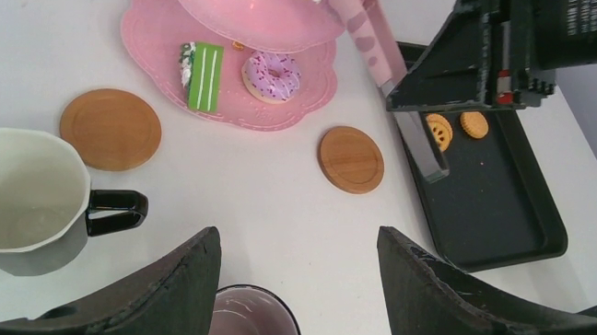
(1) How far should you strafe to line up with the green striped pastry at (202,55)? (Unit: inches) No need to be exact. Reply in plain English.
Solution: I need to move sideways to line up with the green striped pastry at (202,55), and the move is 4 in to the left.
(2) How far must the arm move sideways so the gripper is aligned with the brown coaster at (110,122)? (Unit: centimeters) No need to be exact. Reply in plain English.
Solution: Compared with the fingertips, the brown coaster at (110,122) sits off to the side by 19 cm to the left.
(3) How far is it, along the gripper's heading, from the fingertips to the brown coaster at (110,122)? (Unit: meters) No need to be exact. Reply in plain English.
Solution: In the gripper's forward direction, the gap from the tips to the brown coaster at (110,122) measures 0.21 m.
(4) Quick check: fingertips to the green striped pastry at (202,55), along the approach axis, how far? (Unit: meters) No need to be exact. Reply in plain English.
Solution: The forward offset of the green striped pastry at (202,55) from the gripper's fingertips along the approach axis is 0.28 m.
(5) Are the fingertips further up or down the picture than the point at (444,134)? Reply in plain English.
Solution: In the picture, the fingertips appear further down.
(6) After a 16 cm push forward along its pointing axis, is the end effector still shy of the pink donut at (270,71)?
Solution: yes
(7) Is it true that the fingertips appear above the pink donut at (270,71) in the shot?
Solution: No.
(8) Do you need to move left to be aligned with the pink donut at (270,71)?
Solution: yes
